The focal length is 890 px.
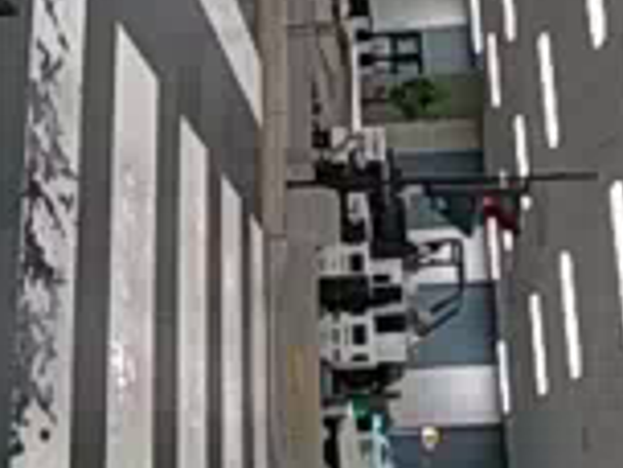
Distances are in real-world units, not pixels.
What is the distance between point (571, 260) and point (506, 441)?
6088 millimetres

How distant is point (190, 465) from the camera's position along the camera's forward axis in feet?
13.691

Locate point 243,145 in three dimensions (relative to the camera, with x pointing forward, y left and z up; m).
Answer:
(6.034, 0.449, 0.591)

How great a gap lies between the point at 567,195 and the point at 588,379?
5.913ft

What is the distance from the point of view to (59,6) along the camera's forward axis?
288.1 cm

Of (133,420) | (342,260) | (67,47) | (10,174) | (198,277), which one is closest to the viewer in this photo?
(10,174)

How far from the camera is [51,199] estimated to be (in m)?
2.740

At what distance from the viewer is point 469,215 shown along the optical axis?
676.8cm

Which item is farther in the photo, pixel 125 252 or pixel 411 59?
pixel 411 59

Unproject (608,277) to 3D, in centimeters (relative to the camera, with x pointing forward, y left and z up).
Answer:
(708.4, -240.1, -35.0)

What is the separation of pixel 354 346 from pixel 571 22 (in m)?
3.918

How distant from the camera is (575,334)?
332.69 inches

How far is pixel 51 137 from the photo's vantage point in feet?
9.082

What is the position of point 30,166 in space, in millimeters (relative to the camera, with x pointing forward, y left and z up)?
(2595, 804, 194)

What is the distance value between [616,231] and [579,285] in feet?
5.834

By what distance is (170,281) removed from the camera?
4027 millimetres

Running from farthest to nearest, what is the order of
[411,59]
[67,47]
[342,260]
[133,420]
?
1. [411,59]
2. [342,260]
3. [133,420]
4. [67,47]

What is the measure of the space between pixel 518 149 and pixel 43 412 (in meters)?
8.751

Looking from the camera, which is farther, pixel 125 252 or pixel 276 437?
pixel 276 437

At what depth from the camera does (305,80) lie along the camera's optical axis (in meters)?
8.198

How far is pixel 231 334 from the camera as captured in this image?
5.266 meters

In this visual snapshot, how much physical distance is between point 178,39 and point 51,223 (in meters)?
1.908
